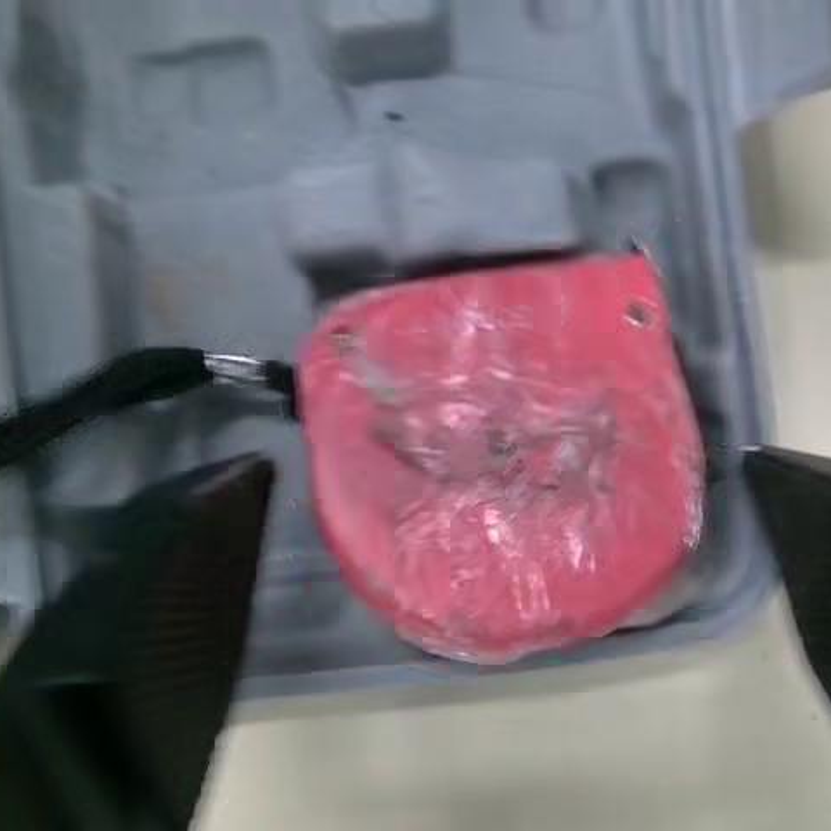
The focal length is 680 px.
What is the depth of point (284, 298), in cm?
11.9
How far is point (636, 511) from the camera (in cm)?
9.3
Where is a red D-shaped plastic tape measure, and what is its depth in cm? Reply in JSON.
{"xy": [502, 431], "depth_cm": 9.7}
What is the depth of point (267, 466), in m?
0.099
